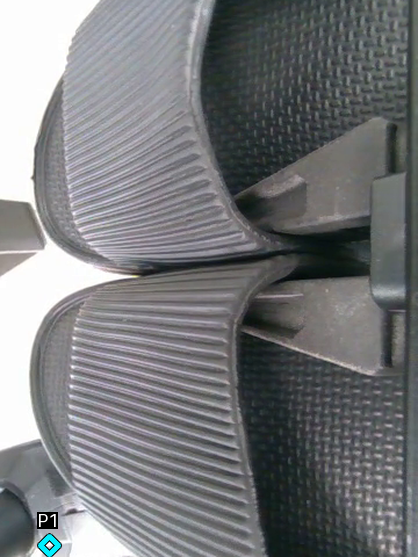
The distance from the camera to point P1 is 40 centimetres.
